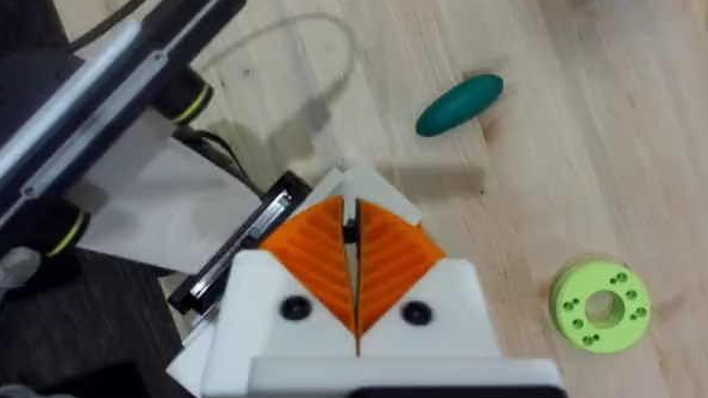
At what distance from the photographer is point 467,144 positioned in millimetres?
439

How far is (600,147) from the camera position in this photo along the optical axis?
1.435 ft

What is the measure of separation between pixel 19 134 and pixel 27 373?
1631 mm

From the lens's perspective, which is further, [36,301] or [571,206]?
[36,301]

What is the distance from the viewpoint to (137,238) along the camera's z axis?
0.20 metres

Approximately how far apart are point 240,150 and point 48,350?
133.8cm

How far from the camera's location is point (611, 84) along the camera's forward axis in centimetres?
43.4

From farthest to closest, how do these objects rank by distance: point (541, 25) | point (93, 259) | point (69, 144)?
point (93, 259) > point (541, 25) > point (69, 144)

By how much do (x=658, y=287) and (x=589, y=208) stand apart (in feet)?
0.35

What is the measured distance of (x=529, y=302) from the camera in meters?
0.45

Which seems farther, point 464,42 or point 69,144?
point 464,42

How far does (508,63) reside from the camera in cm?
43.4

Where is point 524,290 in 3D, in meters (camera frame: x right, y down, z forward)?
(0.171, 0.092, 0.447)

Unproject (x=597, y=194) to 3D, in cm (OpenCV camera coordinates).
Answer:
(24.2, -0.5, 44.0)

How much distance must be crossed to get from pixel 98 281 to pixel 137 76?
1.43 metres

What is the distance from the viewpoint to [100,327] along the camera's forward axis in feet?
4.43

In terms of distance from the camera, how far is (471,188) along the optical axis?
0.44 metres

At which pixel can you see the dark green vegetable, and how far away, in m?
(461, 106), 0.406 m
